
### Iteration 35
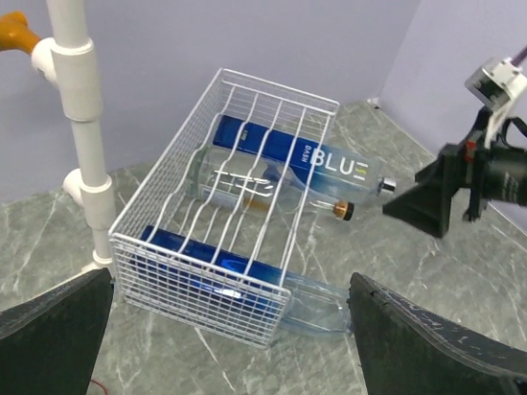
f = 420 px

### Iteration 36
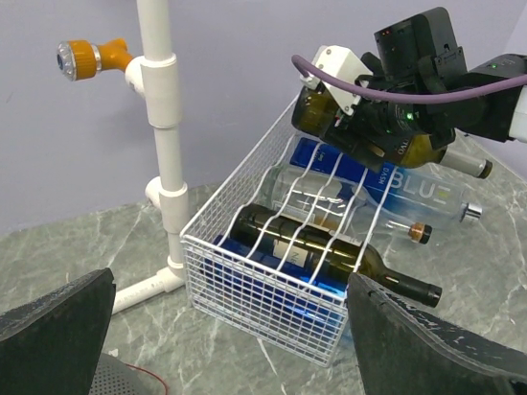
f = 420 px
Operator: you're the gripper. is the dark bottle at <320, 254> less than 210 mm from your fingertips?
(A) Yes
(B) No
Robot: B
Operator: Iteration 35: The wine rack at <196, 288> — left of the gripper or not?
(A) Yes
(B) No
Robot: A
